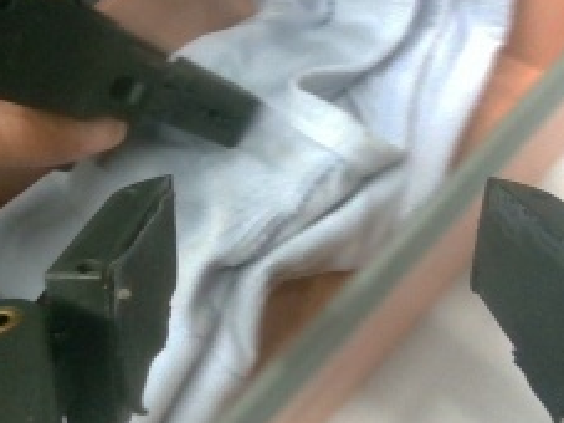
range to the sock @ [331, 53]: 9.2 in
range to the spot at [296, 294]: 8.5 in
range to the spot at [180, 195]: 8.1 in
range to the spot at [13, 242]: 9.2 in
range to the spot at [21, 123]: 6.0 in
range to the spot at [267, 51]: 9.2 in
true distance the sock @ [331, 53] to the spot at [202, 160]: 3.0 in
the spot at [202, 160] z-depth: 8.2 in
